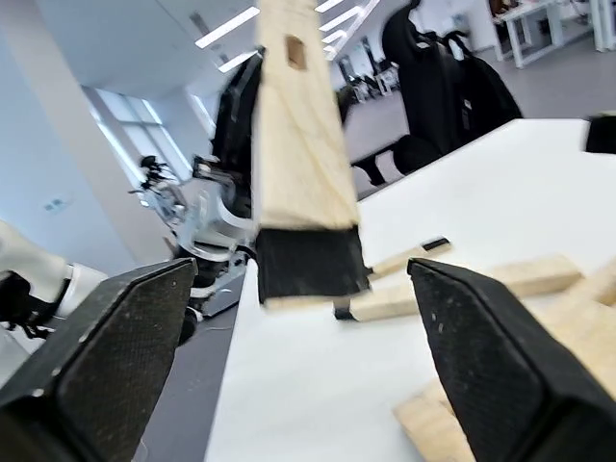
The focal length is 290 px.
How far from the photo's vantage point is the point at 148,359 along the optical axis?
72 millimetres

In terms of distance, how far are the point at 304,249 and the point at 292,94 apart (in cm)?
7.7

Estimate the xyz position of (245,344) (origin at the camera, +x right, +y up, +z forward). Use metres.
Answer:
(-0.091, -0.146, 0.451)

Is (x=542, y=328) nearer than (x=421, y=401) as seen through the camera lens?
Yes

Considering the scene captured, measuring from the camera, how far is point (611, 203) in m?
0.32

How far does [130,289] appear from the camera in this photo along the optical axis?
68 millimetres

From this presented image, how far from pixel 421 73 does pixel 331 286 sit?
3.352 ft

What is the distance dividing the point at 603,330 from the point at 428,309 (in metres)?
0.20

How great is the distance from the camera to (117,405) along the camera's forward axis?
0.204 ft

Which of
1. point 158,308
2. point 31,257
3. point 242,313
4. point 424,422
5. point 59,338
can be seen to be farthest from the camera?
point 242,313

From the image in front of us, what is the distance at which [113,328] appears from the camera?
0.06 metres

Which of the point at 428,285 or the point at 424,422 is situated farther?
the point at 424,422

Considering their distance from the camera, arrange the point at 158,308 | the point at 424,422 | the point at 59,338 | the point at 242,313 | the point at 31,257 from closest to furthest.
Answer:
the point at 59,338 < the point at 158,308 < the point at 424,422 < the point at 31,257 < the point at 242,313

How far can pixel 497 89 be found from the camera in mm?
847

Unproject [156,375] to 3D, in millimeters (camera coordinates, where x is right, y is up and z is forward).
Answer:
(-38, -32, 75)

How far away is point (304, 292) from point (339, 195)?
0.04 metres

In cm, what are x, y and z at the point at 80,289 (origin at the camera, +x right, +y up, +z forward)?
(-22.0, -3.9, 28.8)

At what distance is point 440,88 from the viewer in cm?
85.7

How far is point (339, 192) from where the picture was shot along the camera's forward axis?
12.5 centimetres

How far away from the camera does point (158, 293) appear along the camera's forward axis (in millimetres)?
76

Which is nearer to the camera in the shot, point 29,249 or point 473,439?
point 473,439

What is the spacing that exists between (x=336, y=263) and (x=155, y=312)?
0.225 ft
